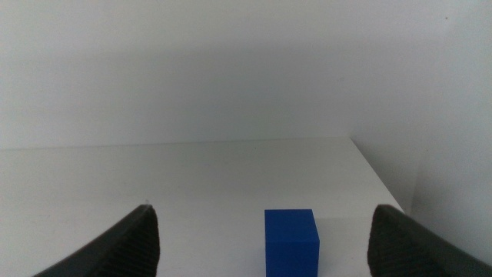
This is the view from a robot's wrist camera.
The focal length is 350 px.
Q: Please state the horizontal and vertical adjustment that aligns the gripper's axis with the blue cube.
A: 0.037 m right and 0.124 m down, then it's aligned.
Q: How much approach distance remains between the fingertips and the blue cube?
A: Still 0.165 m.
